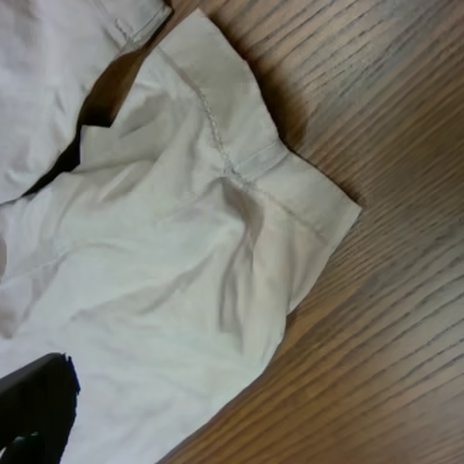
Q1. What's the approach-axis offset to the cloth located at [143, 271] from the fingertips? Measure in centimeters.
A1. Around 14.9 centimeters to go.

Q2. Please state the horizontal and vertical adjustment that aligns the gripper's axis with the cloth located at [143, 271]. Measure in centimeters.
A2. Move 8.1 centimeters left and 6.5 centimeters down.

